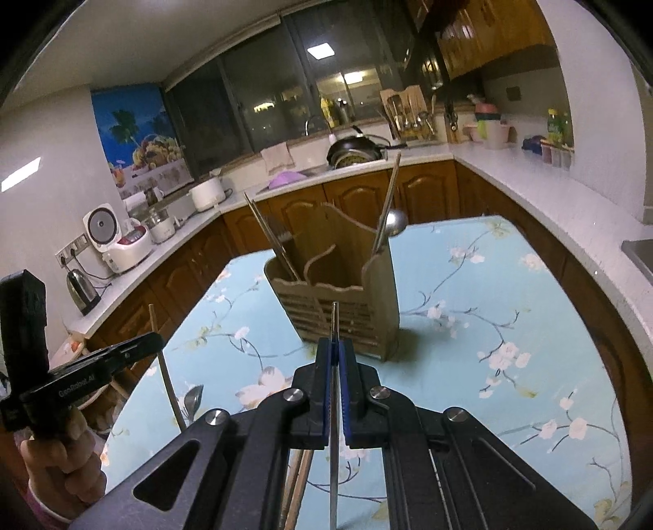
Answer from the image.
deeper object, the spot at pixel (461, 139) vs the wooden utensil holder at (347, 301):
The spot at pixel (461, 139)
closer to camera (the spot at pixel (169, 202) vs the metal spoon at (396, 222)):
The metal spoon at (396, 222)
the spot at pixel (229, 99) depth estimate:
1.63 meters
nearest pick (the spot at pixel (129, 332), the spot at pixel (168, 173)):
The spot at pixel (129, 332)
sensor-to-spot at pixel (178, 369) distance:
0.39 meters
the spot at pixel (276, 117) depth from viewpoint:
1.70 meters
